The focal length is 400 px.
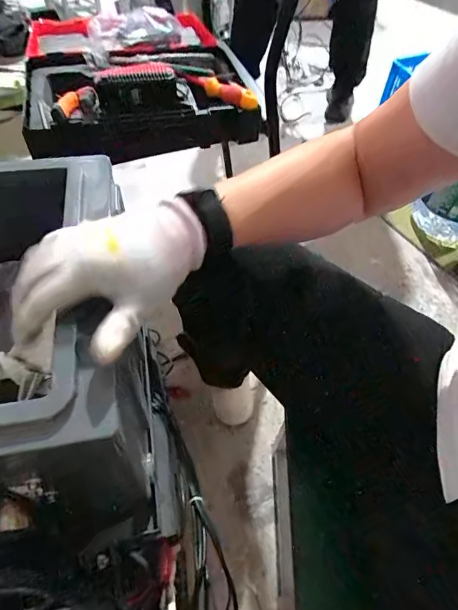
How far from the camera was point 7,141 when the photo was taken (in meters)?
1.111

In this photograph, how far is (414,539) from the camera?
1.379 feet

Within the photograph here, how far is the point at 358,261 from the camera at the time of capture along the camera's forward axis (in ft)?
3.660

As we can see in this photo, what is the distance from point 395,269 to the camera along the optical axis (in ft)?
3.681

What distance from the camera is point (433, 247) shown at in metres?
1.201

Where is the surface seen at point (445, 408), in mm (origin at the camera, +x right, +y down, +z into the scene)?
(203, 97, 374)

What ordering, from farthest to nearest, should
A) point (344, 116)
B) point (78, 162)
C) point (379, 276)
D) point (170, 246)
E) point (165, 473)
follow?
1. point (344, 116)
2. point (379, 276)
3. point (165, 473)
4. point (78, 162)
5. point (170, 246)

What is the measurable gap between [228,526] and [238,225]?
634 millimetres

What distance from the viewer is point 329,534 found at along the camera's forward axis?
45.5 cm

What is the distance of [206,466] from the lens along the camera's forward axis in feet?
2.622

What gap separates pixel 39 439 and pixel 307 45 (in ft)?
6.726

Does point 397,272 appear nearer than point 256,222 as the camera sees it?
No

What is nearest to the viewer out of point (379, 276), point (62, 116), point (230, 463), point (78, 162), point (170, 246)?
point (170, 246)

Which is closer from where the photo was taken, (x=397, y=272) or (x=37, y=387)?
(x=37, y=387)

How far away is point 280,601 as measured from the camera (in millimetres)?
651

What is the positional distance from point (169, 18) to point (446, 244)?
37.55 inches

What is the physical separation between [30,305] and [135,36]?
26.72 inches

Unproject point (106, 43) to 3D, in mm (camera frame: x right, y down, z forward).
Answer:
(-240, -510, 781)

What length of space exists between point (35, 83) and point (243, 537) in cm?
91.7

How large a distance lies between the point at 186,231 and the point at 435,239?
112.4cm

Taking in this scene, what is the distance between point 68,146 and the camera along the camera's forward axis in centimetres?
61.4

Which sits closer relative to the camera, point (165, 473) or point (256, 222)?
point (256, 222)

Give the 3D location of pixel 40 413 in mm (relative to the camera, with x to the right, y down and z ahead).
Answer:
(-117, 67, 248)
